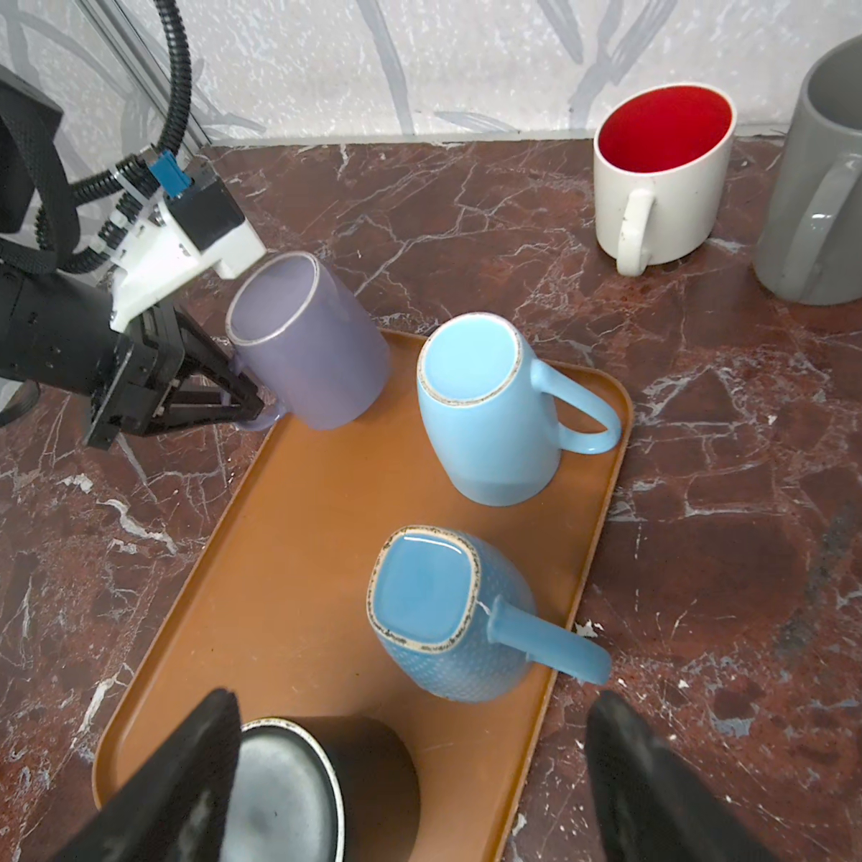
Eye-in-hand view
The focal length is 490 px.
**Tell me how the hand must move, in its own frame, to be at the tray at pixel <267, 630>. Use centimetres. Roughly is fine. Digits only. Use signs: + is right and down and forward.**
-9, 18, 19

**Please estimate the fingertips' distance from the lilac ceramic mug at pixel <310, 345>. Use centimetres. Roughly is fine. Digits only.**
25

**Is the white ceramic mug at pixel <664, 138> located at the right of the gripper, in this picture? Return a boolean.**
true

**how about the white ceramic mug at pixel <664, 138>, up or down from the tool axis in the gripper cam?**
up

